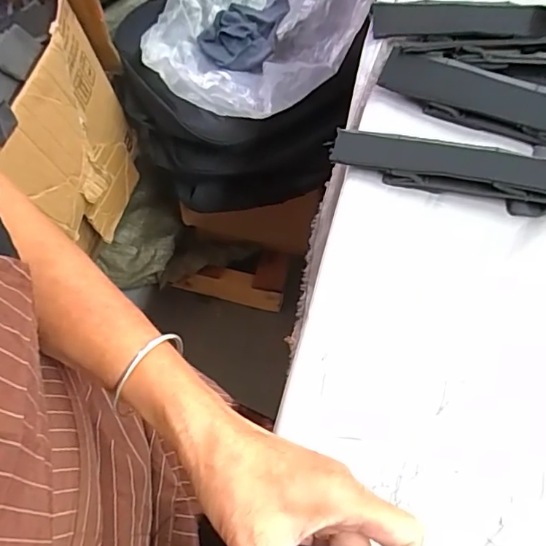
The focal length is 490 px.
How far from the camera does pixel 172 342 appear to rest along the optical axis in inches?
10.93

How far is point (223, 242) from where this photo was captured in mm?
1195

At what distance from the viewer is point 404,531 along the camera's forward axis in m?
0.226

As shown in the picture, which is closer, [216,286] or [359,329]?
[359,329]

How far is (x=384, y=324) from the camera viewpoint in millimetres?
373

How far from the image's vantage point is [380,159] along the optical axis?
453 millimetres

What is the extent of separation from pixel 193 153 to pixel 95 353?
2.182 feet

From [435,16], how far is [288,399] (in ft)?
1.336

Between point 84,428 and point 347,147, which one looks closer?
point 84,428

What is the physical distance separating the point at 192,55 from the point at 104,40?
156 mm

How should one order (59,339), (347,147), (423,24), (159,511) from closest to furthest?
(59,339)
(159,511)
(347,147)
(423,24)

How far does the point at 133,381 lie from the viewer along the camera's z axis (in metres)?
0.252

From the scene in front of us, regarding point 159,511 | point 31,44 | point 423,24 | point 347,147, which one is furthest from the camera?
point 31,44

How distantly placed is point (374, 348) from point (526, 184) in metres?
0.180

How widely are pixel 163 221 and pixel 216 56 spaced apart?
43.1cm

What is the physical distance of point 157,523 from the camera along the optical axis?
1.080ft

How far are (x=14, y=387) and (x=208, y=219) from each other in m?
0.947

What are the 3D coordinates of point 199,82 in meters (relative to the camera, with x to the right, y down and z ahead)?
(-0.113, -0.282, 0.794)

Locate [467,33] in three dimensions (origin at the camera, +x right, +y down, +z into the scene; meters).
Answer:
(0.179, -0.217, 0.496)

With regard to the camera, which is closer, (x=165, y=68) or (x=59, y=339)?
(x=59, y=339)

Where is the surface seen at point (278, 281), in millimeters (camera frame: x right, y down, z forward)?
(10, 27, 1157)

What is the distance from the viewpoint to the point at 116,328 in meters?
0.267

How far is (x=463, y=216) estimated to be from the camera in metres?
0.423
